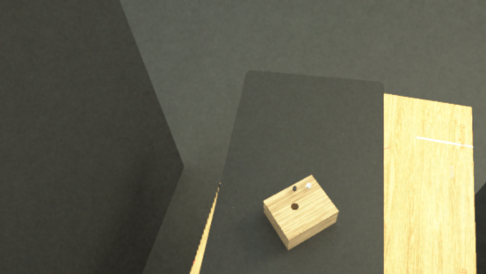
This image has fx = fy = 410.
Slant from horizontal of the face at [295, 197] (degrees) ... 0
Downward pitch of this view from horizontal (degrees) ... 55
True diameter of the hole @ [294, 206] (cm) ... 1.6
